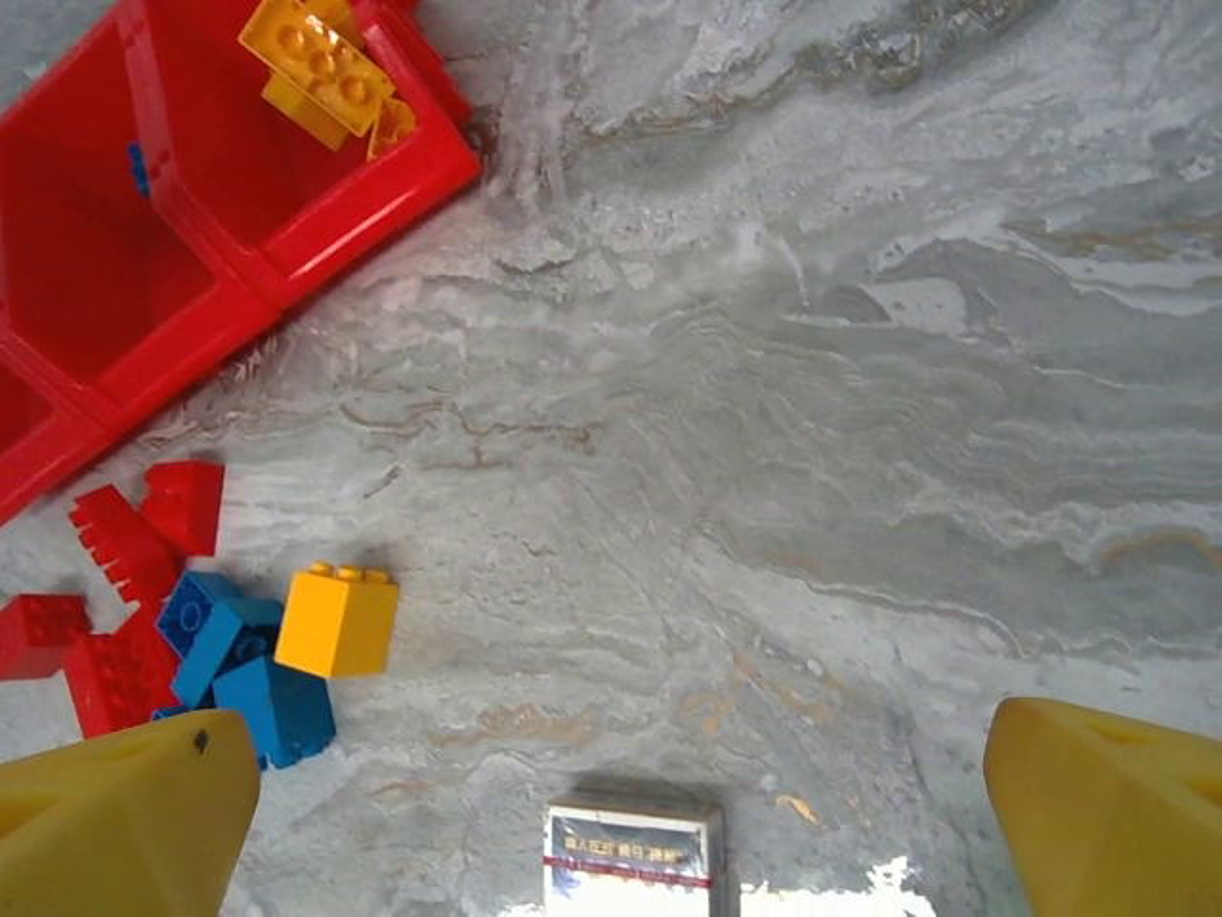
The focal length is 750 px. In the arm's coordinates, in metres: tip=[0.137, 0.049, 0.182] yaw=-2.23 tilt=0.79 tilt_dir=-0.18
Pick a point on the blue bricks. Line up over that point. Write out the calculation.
Blue bricks: pixel (241, 675)
Spot straight below the gripper: (842, 677)
Error right in the image ≈ -0.240 m
Error up in the image ≈ 0.003 m
Image right, in the arm's axes = (cos(yaw), sin(yaw)) = (cos(-2.23), sin(-2.23)) = (-0.612, -0.790)
Image up, in the arm's axes = (-sin(yaw), cos(yaw)) = (0.790, -0.612)
Move = error right × image right + error up × image up = -0.240 × (-0.612, -0.790) + 0.003 × (0.790, -0.612) = (0.149, 0.188) m
Goal = tip + move = (0.137, 0.049) + (0.149, 0.188) = (0.286, 0.237) m
Distance to move = √(0.149² + 0.188²) = 0.240 m
Lined up to begin with (within 0.02 m)? 0.240 ≥ 0.02, so no
